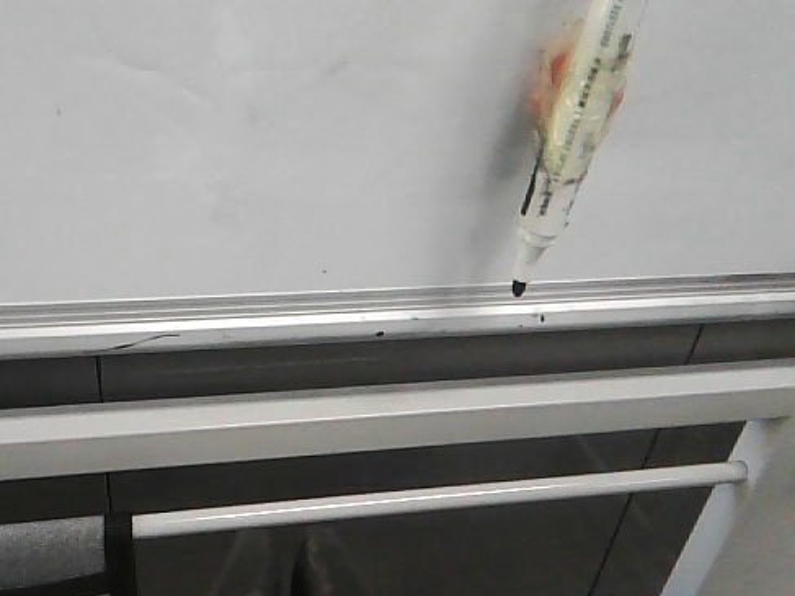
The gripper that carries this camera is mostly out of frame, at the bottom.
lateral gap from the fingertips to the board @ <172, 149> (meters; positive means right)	-0.033
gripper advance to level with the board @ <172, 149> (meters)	0.160
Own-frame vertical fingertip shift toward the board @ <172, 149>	up
